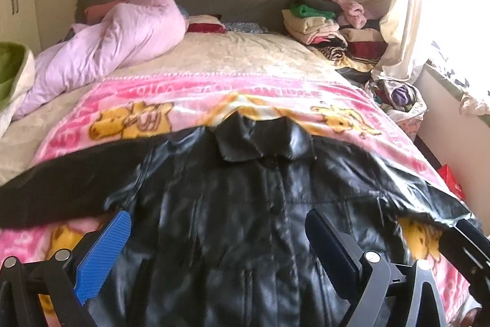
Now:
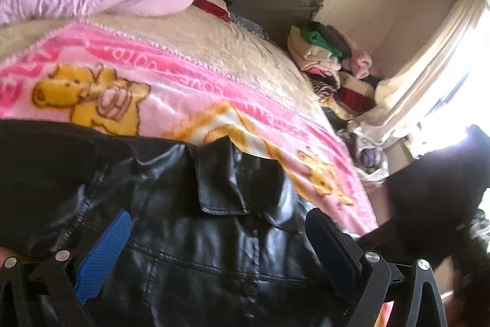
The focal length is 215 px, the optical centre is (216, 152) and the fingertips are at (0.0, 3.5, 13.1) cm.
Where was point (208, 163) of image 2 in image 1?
[224, 131]
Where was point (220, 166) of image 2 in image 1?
[233, 130]
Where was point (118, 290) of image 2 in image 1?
[172, 224]
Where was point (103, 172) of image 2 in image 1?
[150, 154]
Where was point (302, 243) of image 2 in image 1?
[326, 168]
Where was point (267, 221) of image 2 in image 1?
[284, 158]
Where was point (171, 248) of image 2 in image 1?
[208, 190]
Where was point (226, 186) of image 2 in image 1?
[242, 142]
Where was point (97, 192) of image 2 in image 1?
[149, 167]
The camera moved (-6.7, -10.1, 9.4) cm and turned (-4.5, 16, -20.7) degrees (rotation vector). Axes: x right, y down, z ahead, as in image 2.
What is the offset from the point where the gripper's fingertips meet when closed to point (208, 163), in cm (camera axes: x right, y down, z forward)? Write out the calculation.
Match in image 1: (224, 131)
Lens distortion: small
With the camera's turn undone = (224, 131) rotated by (4.5, -16, 20.7) degrees = (174, 107)
Disparity in y = 107 - 163 = -56 px
Pixels from centre = 107 - 152 = -45 px
Depth = (focal length × move down - pixels from centre × move ahead) / disparity = (215 × (-10.1) - (-45) × 9.4) / (-56) = (-2171.5 - (-423)) / (-56) = -1748.5 / (-56) = 31.2 cm
Right of the camera = (x - centre x) × depth / focal length = (208 - 216) × 31.2 / 215 = -1.2 cm
Down from the camera = (y - centre y) × depth / focal length = (163 - 152) × 31.2 / 215 = 1.6 cm
Offset = (right, down, depth) - fingertips = (-1.2, 1.6, 31.2) - (0.0, 3.5, 13.1) = (-1.2, -1.9, 18.1) cm
Would the fingertips close on that exact spot? no
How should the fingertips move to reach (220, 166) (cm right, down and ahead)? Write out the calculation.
Match in image 1: (233, 130)
Lens distortion: small
With the camera's turn undone = (233, 130) rotated by (4.5, -16, 20.7) degrees = (184, 109)
Disparity in y = 109 - 166 = -57 px
Pixels from centre = 109 - 152 = -43 px
Depth = (focal length × move down - pixels from centre × move ahead) / disparity = (215 × (-10.1) - (-43) × 9.4) / (-57) = (-2171.5 - (-404.2)) / (-57) = -1767.3 / (-57) = 31.0 cm
Right of the camera = (x - centre x) × depth / focal length = (220 - 216) × 31.0 / 215 = 0.6 cm
Down from the camera = (y - centre y) × depth / focal length = (166 - 152) × 31.0 / 215 = 2.0 cm
Offset = (right, down, depth) - fingertips = (0.6, 2.0, 31.0) - (0.0, 3.5, 13.1) = (0.6, -1.5, 17.9) cm
Would the fingertips close on that exact spot? no
